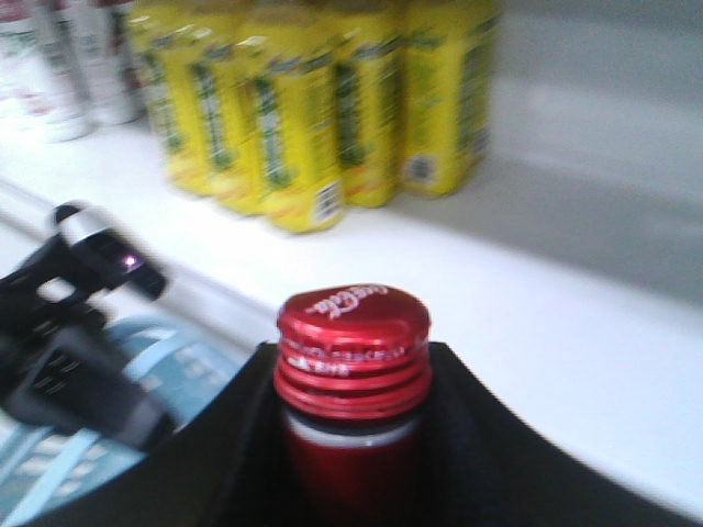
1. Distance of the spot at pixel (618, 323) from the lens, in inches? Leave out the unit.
14.6
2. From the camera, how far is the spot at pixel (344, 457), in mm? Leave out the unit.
79
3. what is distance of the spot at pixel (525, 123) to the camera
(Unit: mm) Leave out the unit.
566
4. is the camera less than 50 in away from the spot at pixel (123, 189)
Yes.
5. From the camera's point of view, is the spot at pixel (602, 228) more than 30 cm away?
Yes.
